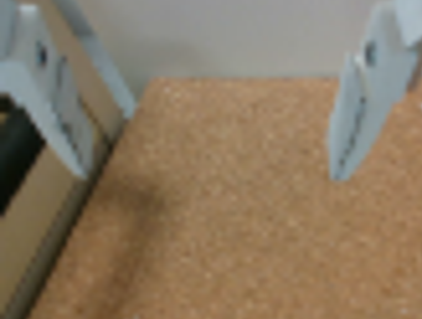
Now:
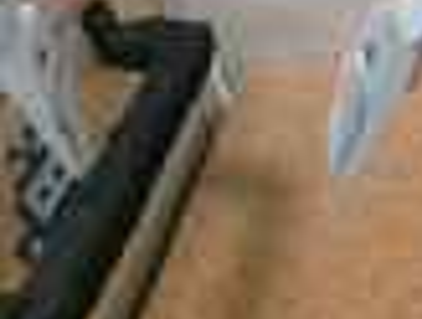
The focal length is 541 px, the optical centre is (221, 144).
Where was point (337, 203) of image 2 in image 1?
[199, 216]
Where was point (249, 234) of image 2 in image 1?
[125, 244]
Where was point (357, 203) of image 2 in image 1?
[215, 216]
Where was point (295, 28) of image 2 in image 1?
[186, 53]
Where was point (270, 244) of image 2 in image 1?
[140, 253]
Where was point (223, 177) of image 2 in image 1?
[113, 192]
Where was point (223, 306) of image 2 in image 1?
[94, 308]
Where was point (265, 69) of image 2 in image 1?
[163, 89]
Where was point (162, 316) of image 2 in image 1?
[44, 317]
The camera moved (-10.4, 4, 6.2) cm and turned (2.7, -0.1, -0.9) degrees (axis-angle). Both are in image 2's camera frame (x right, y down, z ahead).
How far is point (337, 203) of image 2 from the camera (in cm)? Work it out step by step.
Same point in image 1: (199, 216)
Lens distortion: small
Without the rotation = (199, 216) rotated by (-2.7, 0.1, 0.9) degrees = (198, 242)
Disparity in x = 198 - 337 = -139 px
Pixels from centre = 198 - 221 = -23 px
Depth = (focal length · move right - pixels from centre · move ahead) / disparity = (541 · (-10.4) - (-23) · 6.2) / (-139) = (-5626.4 - (-142.6)) / (-139) = -5483.8 / (-139) = 39.5 cm
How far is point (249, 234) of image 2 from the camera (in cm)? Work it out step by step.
Same point in image 1: (125, 244)
Lens distortion: small
Without the rotation = (125, 244) rotated by (-2.7, 0.1, 0.9) degrees = (123, 269)
Disparity in x = 123 - 249 = -126 px
Pixels from centre = 123 - 221 = -98 px
Depth = (focal length · move right - pixels from centre · move ahead) / disparity = (541 · (-10.4) - (-98) · 6.2) / (-126) = (-5626.4 - (-607.6)) / (-126) = -5018.8 / (-126) = 39.8 cm
